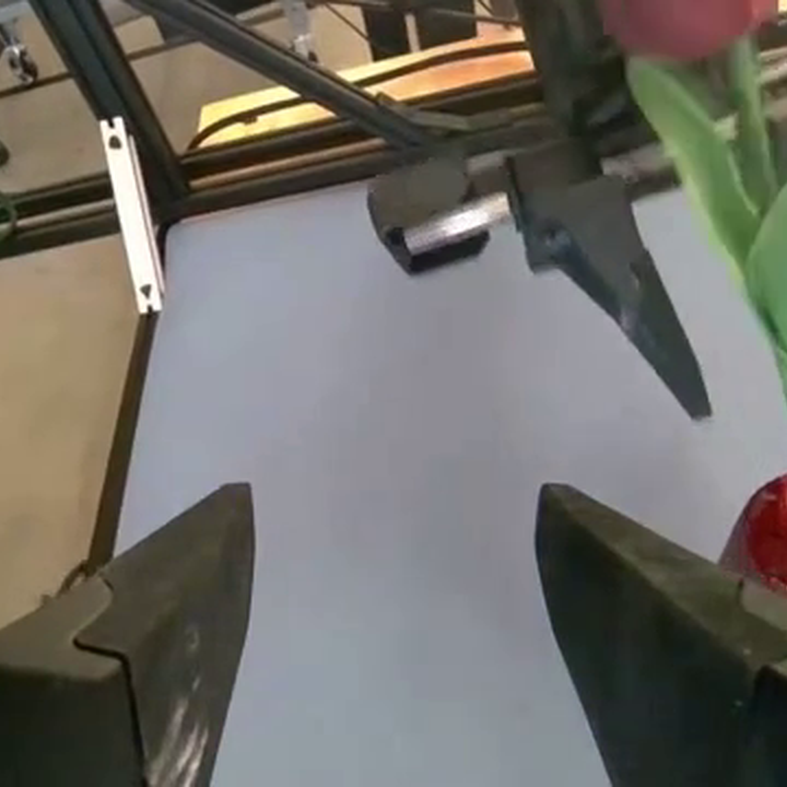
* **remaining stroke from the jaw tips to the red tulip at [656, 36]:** 12.1 centimetres.
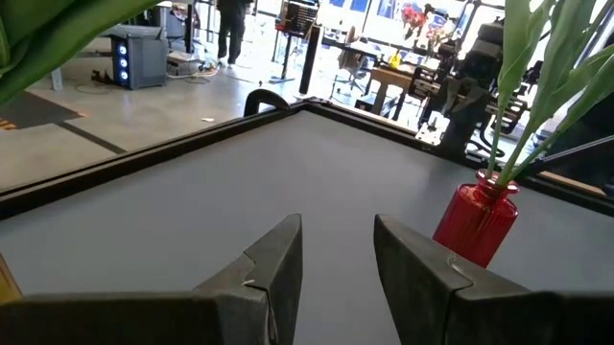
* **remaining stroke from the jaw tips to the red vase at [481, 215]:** 12.7 centimetres.
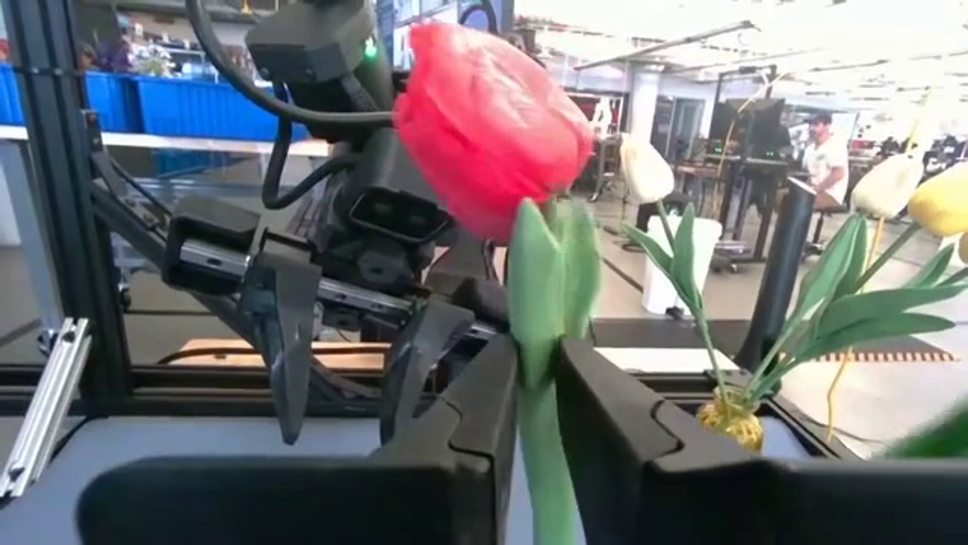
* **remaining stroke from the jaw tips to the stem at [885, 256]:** 19.2 centimetres.
